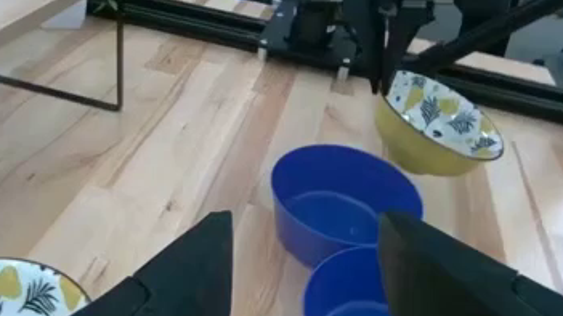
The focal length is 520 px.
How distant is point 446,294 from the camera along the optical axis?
0.256ft

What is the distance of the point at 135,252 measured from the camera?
1.256ft

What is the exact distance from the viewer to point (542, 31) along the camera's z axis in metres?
3.436

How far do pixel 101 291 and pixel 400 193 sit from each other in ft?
0.802

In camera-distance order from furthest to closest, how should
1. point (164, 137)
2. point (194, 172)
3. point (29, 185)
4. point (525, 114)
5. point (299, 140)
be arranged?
point (525, 114), point (299, 140), point (164, 137), point (194, 172), point (29, 185)

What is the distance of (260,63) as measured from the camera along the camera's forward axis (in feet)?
2.229

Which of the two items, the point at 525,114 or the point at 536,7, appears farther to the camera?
the point at 525,114

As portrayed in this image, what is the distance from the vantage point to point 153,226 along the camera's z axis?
40.7 centimetres

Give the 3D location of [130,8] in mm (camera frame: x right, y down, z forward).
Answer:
(-211, -208, 712)

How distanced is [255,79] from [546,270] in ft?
1.222

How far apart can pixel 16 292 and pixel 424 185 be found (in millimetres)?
371

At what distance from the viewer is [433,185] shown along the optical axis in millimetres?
519

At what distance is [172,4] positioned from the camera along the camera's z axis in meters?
0.732

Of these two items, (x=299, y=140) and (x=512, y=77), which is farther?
(x=512, y=77)

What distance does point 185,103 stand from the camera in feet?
1.853

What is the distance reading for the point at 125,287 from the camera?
7.0 cm

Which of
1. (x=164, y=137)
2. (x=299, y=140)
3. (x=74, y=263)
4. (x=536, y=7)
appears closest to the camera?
(x=74, y=263)

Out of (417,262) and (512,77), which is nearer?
(417,262)

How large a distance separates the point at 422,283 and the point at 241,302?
29.4 centimetres

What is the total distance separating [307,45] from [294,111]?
0.440 feet

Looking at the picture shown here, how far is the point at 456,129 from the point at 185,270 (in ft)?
1.484

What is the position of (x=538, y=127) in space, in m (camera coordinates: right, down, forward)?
(0.322, -0.039, 0.661)

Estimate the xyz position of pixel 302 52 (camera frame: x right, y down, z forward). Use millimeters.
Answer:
(27, -139, 678)
